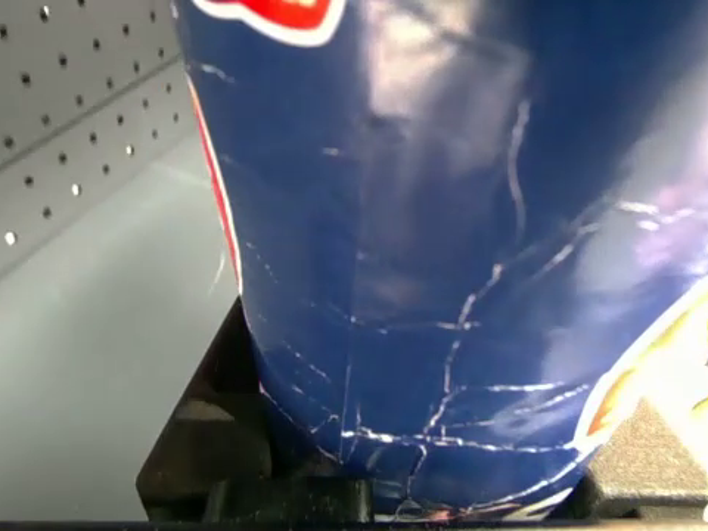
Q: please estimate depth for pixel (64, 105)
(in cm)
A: Roughly 27.8 centimetres from the viewpoint.
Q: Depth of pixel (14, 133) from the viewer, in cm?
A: About 25.7 centimetres.
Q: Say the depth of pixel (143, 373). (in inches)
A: The camera is 9.0 inches from pixel (143, 373).
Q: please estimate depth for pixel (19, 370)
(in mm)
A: The depth is 226 millimetres.
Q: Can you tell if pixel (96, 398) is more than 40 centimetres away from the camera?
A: no
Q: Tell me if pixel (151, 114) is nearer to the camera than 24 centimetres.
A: no
